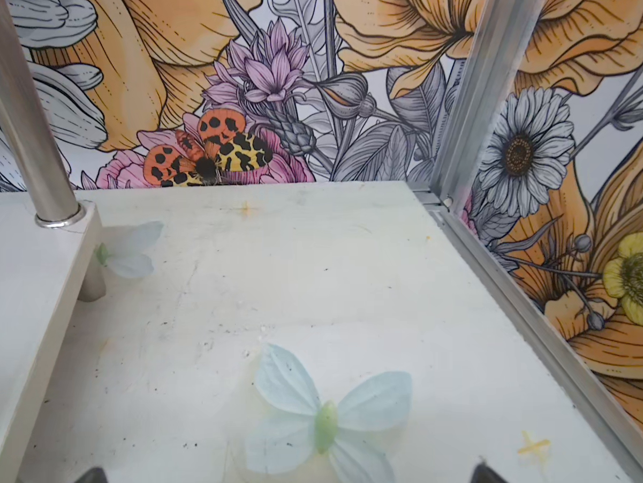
Depth to the surface at 188,27, please. Answer: around 360 mm
please estimate depth for the surface at 447,4 Answer: around 408 mm
The surface at 514,116 — depth? Answer: around 422 mm
Range to the surface at 440,99? Answer: around 463 mm
How far into the scene is the surface at 275,29, counting from the camera? Answer: around 379 mm
